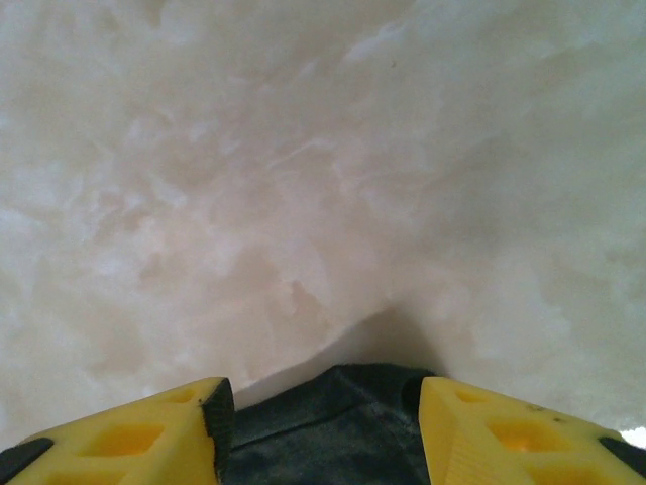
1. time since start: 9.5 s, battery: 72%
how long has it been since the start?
9.5 s
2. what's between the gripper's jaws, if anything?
there's a piece of dark cloth between the jaws.
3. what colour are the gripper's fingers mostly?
yellow, with black bits
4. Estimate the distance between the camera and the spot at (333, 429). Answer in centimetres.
I'd estimate 13 centimetres.
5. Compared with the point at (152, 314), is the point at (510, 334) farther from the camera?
nope
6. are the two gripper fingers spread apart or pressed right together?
spread apart
